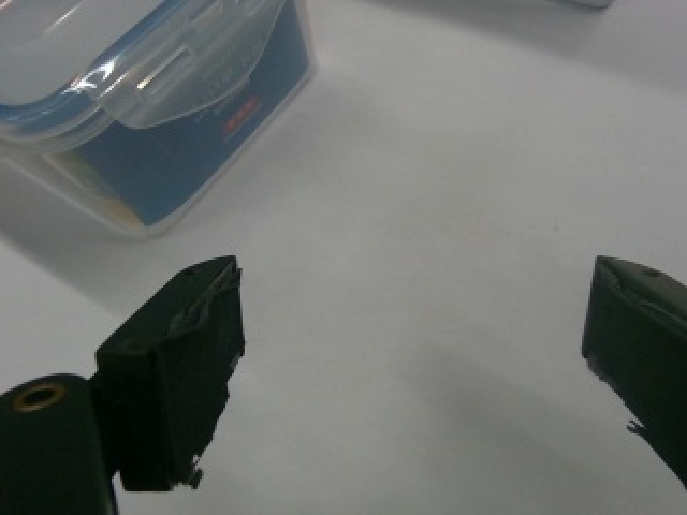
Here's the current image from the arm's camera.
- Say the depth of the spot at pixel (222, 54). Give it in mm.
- about 154 mm
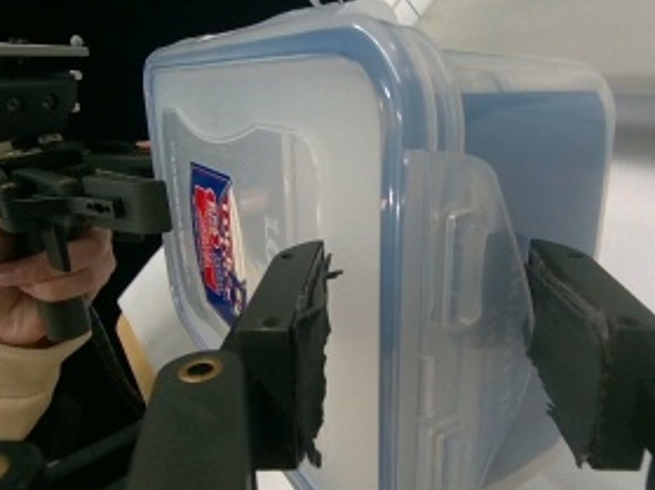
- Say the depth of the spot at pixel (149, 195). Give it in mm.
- about 226 mm
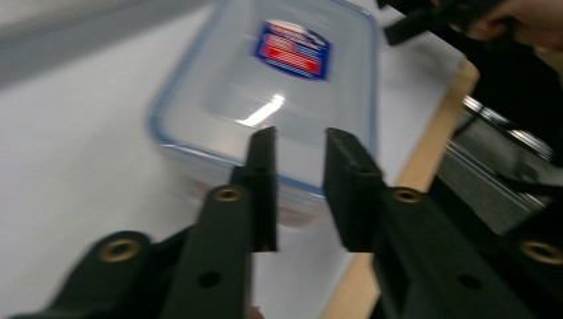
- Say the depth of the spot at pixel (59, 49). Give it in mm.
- about 230 mm
